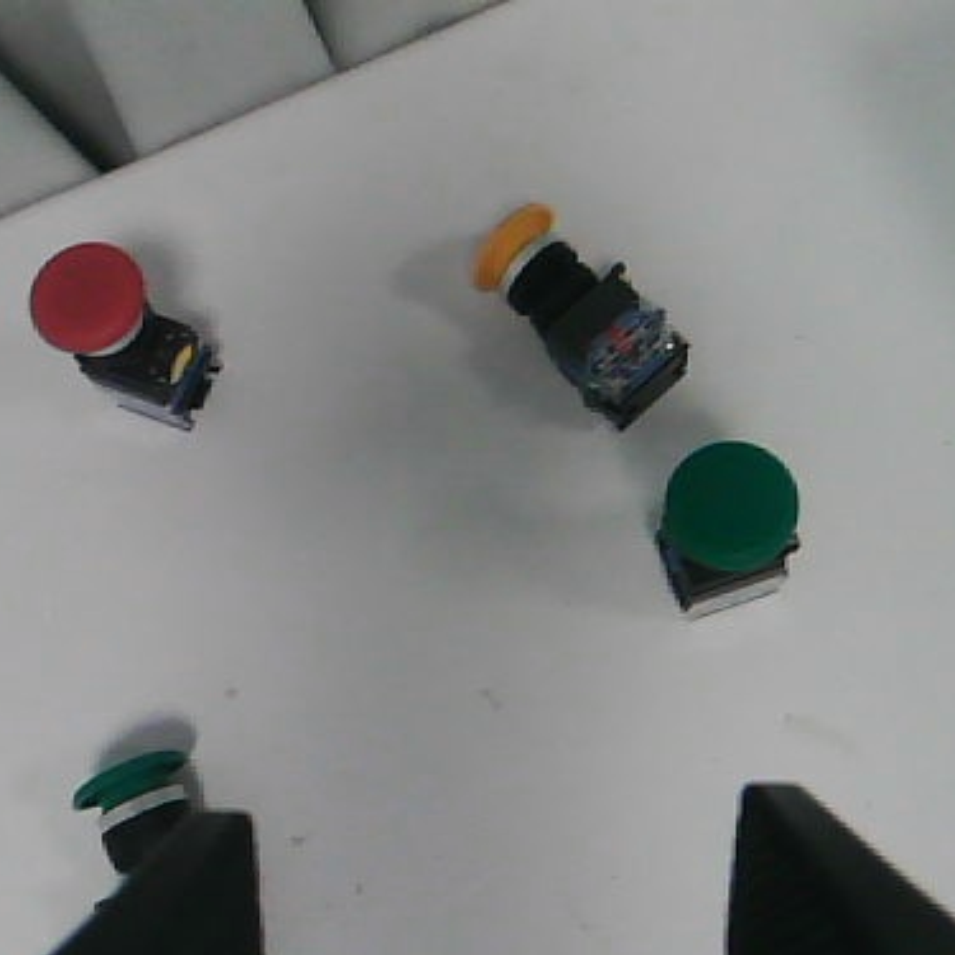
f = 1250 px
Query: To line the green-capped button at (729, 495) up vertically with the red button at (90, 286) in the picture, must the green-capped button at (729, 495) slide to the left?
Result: Yes
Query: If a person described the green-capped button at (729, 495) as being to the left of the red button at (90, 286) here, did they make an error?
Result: Yes
